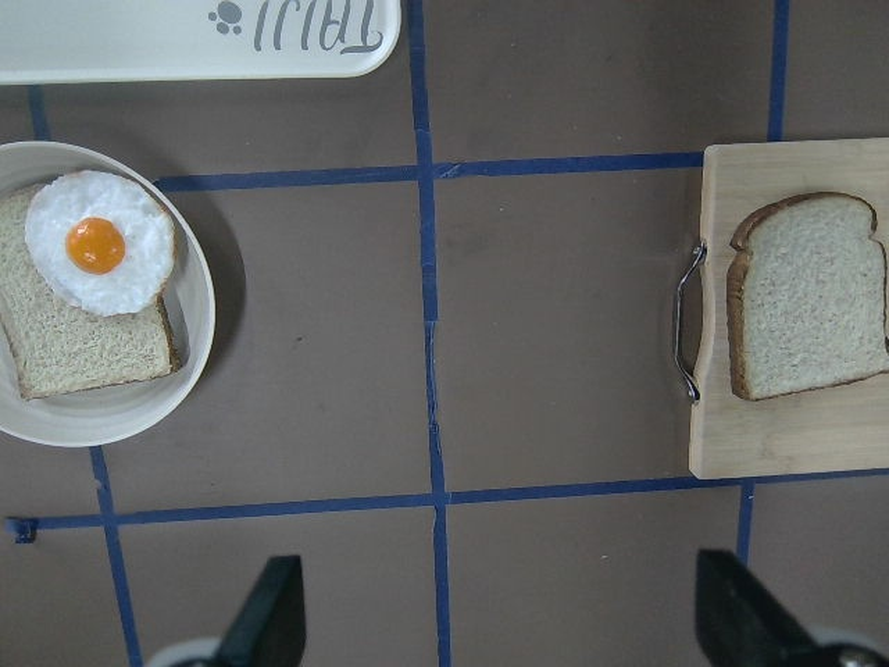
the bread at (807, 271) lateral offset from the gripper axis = Right 230 mm.
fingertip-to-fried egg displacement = Left 229 mm; up 93 mm; forward 249 mm.
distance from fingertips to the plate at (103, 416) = 375 mm.
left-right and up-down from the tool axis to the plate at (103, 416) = Left 248 mm; down 30 mm.
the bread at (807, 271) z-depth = 435 mm.
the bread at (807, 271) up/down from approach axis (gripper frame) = Up 69 mm.
